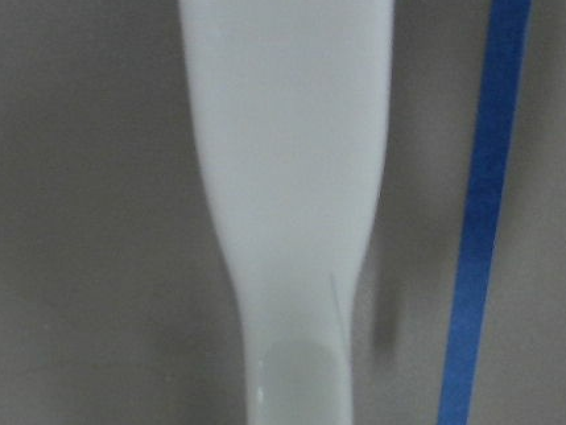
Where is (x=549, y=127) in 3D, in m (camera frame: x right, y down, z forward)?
(0.072, -0.023, 0.174)

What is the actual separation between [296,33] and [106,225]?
8.0 cm

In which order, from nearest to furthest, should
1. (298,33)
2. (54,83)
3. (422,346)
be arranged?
(298,33) < (54,83) < (422,346)

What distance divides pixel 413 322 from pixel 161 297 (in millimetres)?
79

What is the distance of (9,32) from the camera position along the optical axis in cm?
15.9

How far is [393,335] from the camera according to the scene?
19.5 cm

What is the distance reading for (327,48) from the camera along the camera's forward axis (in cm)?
14.5

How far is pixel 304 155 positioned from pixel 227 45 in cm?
3.1

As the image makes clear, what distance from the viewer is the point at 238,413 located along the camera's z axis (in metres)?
0.203

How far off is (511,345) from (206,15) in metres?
0.136

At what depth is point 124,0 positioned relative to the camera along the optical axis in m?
0.158

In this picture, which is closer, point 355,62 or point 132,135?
point 355,62

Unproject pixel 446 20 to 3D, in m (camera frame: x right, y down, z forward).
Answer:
(0.042, -0.049, 0.164)

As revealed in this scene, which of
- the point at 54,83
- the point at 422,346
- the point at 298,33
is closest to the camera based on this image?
the point at 298,33

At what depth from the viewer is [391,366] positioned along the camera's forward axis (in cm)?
19.9

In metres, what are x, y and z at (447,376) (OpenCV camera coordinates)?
(0.053, 0.053, 0.201)

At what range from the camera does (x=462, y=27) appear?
16.4cm

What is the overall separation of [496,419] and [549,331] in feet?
0.115

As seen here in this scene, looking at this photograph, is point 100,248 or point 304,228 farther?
point 100,248

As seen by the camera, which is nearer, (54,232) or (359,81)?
(359,81)

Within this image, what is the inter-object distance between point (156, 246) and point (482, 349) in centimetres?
10.7

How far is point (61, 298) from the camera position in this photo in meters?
0.186

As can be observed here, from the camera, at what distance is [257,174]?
0.149m
